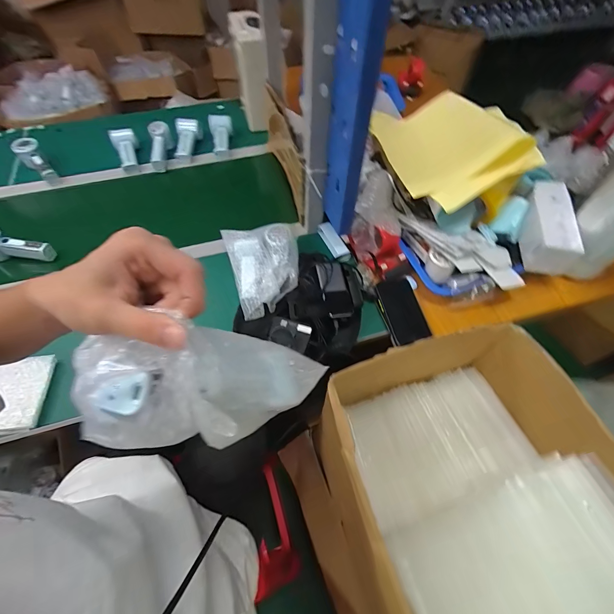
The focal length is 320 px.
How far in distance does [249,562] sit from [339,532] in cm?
36.9

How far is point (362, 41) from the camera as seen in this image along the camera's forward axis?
41.5 cm

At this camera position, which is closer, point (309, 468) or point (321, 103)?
point (321, 103)

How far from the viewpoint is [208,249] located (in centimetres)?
73.7

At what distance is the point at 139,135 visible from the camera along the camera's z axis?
0.97m

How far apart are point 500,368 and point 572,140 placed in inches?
58.55

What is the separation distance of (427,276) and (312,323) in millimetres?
279

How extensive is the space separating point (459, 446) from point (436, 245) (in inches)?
15.19

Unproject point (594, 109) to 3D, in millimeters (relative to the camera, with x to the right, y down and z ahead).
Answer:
(1804, -1241, 2018)

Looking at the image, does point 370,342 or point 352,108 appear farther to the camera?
point 370,342

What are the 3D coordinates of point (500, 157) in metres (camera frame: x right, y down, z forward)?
(0.367, -0.283, 0.607)

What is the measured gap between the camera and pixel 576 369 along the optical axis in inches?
53.13

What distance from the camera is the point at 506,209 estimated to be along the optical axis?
70.0 centimetres

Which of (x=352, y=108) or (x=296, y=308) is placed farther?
(x=296, y=308)

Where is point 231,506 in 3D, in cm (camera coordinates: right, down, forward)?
(-12.8, 33.6, 54.2)

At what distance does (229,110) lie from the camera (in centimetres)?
103.7

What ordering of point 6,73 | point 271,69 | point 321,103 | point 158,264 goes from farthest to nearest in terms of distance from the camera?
point 6,73 → point 271,69 → point 321,103 → point 158,264

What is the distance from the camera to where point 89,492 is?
1.636ft

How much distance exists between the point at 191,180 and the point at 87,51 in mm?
1577

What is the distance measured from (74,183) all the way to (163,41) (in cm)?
188.2

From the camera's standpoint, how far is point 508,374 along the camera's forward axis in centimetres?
70.6

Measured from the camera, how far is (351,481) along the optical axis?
41.7 centimetres

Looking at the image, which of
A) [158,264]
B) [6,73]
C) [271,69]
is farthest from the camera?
[6,73]
